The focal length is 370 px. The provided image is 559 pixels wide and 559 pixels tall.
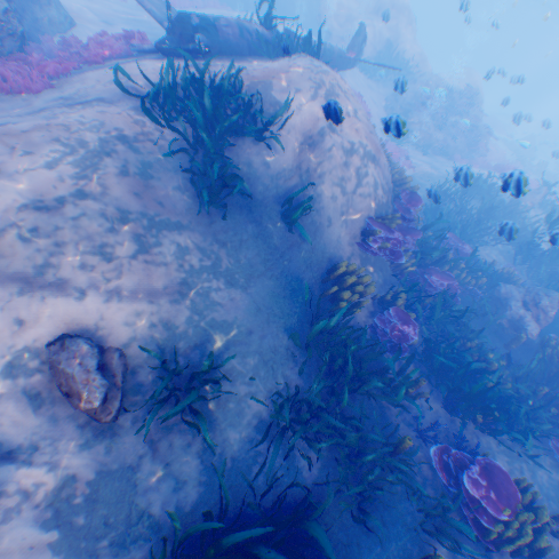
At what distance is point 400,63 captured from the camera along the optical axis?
25.2m

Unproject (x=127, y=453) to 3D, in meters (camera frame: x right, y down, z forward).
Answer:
(-2.08, 2.42, 5.15)

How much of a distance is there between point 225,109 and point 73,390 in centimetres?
594

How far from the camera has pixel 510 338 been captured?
10074mm

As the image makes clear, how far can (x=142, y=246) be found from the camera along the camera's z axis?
616 centimetres

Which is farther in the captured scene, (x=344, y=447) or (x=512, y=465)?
(x=512, y=465)

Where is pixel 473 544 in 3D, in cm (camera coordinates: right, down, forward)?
(334, 454, 582)

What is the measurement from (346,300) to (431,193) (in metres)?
4.60

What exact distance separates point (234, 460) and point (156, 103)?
7.06 metres

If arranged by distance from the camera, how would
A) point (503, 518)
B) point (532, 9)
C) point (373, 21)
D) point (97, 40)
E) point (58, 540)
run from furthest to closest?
point (532, 9)
point (373, 21)
point (97, 40)
point (503, 518)
point (58, 540)

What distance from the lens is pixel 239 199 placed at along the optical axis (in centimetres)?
791

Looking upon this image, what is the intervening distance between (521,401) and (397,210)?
5.99 metres

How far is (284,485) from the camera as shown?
18.3ft

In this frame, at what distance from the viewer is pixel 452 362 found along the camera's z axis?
8.00 m

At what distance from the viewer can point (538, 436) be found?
8.17 m

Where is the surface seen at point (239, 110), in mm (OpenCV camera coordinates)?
(-786, -3474, 7794)

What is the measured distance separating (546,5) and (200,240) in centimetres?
6754

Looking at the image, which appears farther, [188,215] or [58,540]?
[188,215]

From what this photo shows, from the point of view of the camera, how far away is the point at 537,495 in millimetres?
6169

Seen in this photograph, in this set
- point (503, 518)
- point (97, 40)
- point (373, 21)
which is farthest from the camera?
point (373, 21)

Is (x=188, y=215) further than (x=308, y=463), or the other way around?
(x=188, y=215)

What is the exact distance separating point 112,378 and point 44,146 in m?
4.02

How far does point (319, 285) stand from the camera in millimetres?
8063
